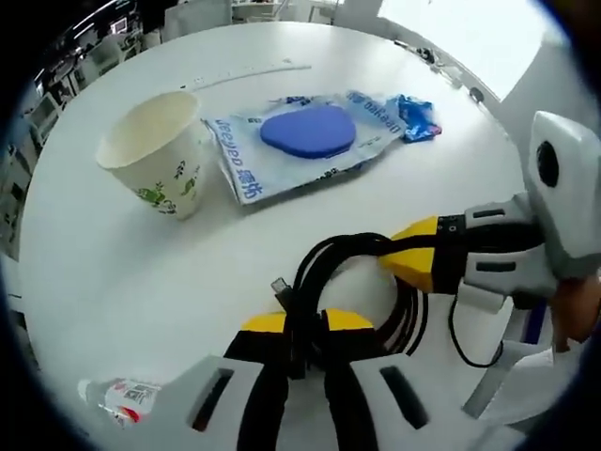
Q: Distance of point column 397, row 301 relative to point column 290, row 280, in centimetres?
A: 8.7 centimetres
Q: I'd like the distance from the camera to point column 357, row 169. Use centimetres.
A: 19.0 centimetres
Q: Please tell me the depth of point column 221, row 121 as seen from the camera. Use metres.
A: 0.157 metres
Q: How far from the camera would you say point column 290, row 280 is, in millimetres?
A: 139 millimetres
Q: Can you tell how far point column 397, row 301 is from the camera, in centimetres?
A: 13.7 centimetres
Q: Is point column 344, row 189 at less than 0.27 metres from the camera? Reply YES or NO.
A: YES
